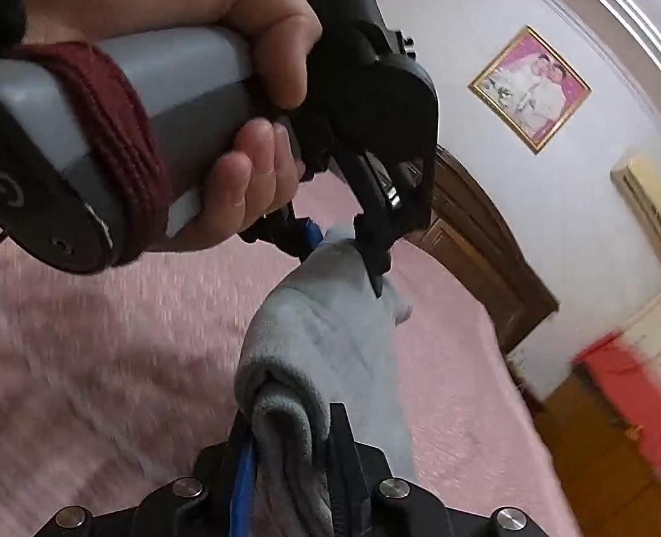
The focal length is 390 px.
### Depth of pixel column 562, row 127 from the viewer, in feet? Roughly is fine.
6 feet.

### How far away does pixel column 520, row 174 sit from the point where this was shot, in feet? Roughly is fine.
6 feet.

### What depth does the camera see pixel column 523, row 186 at, in feet? Roughly is fine.
6 feet.

### Work out how far pixel column 459, row 143 is from the camera's viewpoint. I need it in feet. Roughly is fine.
6 feet.

### Where along the depth axis is pixel column 535, row 210, counting from the camera, in feet? Roughly is fine.
7 feet.

